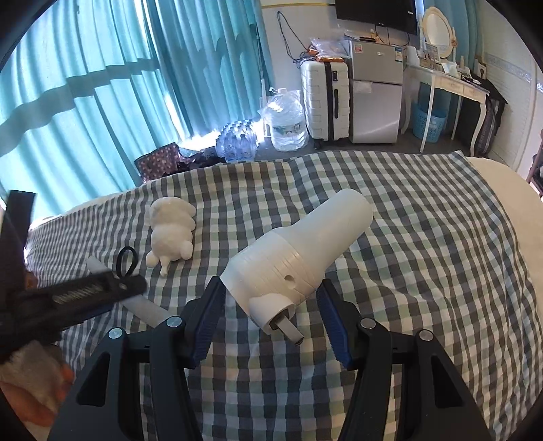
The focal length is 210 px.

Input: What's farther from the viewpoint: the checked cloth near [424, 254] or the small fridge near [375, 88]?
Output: Probably the small fridge.
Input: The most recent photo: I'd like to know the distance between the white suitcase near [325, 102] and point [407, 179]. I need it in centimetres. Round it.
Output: It's about 121 cm.
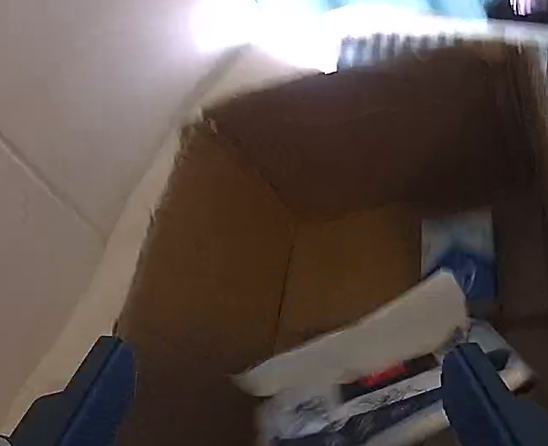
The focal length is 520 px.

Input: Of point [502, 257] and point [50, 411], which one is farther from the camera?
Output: That would be point [502, 257].
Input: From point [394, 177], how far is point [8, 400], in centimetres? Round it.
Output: Roughly 46 cm.
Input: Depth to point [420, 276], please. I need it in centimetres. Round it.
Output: 34 cm from the camera.
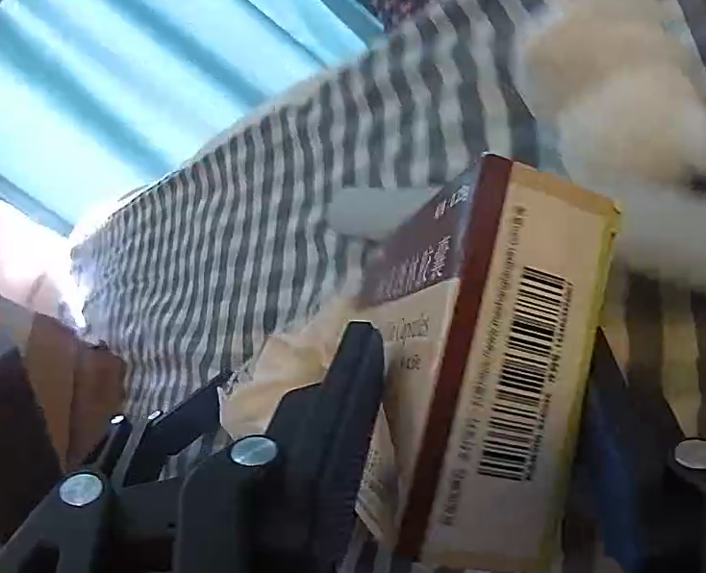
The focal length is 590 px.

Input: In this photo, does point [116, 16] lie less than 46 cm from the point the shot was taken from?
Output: no
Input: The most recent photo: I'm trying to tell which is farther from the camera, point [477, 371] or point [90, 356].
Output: That would be point [90, 356].
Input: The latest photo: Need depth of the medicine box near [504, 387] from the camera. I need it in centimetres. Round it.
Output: 9 cm or so.
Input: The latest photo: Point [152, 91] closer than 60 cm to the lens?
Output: no
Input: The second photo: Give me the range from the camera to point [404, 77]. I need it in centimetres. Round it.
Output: Somewhere near 27 cm.
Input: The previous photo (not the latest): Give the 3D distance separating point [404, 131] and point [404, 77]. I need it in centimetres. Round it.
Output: Somewhere around 4 cm.
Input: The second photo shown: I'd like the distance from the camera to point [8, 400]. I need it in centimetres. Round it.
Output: Depth: 49 cm.
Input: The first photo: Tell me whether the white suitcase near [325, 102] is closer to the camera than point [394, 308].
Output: no
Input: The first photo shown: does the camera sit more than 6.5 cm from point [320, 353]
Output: yes
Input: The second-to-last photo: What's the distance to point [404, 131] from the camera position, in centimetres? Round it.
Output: 31 cm or so.
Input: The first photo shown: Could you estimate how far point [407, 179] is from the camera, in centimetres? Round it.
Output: Approximately 19 cm.
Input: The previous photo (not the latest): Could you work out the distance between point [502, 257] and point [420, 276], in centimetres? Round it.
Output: Straight line: 6 cm.
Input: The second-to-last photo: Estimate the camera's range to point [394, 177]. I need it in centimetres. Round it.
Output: Maybe 35 cm.
